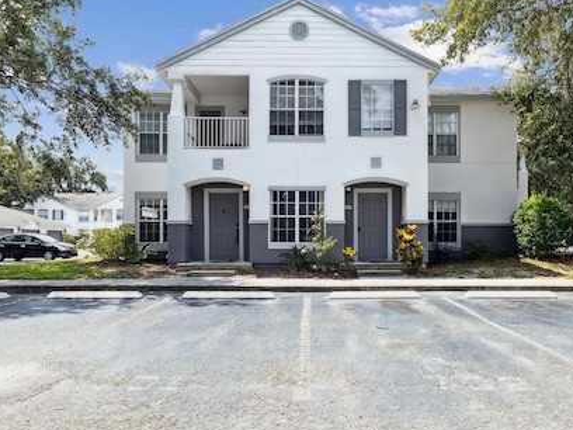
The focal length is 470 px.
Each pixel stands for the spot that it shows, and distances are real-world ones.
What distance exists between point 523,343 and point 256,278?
26.8 ft

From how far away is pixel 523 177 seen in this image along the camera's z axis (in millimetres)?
17042

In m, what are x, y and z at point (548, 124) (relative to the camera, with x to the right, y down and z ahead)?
(9.30, -3.20, 16.44)

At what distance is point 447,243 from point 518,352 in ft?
38.1

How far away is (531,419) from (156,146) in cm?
1577

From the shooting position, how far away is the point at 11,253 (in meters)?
26.1

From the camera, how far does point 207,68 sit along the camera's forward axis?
1558 centimetres

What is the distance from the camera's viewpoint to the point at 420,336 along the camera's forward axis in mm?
6644

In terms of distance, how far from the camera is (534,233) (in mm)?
15168

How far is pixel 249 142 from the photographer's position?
1557cm

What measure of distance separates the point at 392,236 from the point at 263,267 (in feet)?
14.9

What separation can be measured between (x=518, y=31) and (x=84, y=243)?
52.7 ft

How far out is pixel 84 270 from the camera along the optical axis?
48.0ft

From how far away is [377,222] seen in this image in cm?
1592

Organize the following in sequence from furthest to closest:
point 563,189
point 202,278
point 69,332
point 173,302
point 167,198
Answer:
point 563,189
point 167,198
point 202,278
point 173,302
point 69,332

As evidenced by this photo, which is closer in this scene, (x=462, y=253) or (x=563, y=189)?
(x=462, y=253)

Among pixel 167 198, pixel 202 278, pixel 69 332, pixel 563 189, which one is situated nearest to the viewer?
pixel 69 332

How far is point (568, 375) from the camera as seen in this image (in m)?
4.73

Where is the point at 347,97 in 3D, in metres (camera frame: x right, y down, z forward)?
(2.00, -3.76, 15.36)

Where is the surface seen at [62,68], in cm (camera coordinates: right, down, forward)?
(-667, -436, 1474)

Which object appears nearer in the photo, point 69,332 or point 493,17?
point 69,332

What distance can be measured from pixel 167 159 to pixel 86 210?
1897 inches

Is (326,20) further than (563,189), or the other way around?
(563,189)
